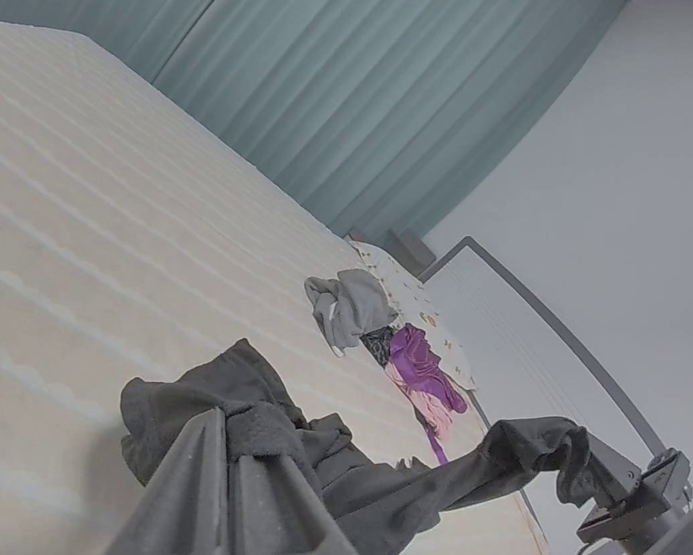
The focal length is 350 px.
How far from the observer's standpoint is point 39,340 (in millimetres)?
206

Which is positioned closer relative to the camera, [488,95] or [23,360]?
[23,360]

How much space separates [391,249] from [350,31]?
1197 millimetres

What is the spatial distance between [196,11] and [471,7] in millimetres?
1377

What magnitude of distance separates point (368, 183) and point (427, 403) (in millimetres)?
1319

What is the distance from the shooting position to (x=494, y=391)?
52.19 inches

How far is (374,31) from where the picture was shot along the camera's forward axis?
146.2 cm

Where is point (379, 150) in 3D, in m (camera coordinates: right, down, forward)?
(0.197, -0.655, 1.802)

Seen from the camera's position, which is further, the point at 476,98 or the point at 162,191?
the point at 476,98

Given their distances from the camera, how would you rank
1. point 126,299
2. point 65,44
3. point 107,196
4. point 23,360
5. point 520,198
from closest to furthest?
point 23,360
point 126,299
point 107,196
point 65,44
point 520,198

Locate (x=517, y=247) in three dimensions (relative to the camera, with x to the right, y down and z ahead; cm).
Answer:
(81.7, -12.5, 165.5)

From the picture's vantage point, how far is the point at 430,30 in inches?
60.18

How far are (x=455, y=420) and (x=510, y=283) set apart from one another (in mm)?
740

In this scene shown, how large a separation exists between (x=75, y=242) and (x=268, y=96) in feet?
4.752

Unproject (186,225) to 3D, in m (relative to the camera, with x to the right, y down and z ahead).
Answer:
(-0.270, -0.089, 0.545)

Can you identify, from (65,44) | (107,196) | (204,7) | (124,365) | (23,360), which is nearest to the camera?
(23,360)

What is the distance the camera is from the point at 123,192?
446 millimetres

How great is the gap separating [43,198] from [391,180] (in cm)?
178.8

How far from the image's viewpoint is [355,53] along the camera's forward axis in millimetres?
1496

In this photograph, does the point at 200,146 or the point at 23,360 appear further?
the point at 200,146

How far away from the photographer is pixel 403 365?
2.788 ft

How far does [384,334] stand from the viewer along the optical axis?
2.939 ft

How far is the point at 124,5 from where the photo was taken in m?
1.049
